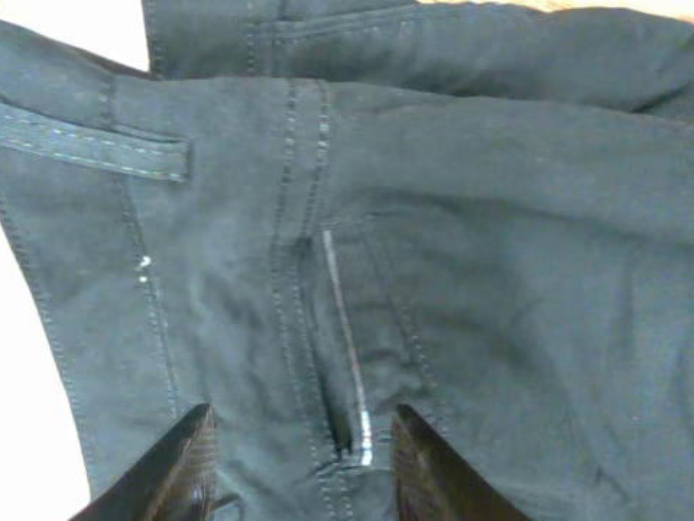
* **lens-to-surface at <263, 294> distance (inches):** 6.9
* **depth of the surface at <15, 340> (inches):** 6.8
* **distance from camera to the surface at <425, 126> (inches):** 5.1
* **distance between the surface at <343, 430> and the surface at <68, 486> (inches):** 4.7
* **camera-to-surface at <444, 489> distance (inches):** 2.5
* **the surface at <343, 430> observed depth (inches):** 7.8
* **estimated 3D distance, the surface at <221, 460> to the surface at <425, 126> (inches):** 5.6
* **lens-to-surface at <221, 460> distance (inches):** 7.0
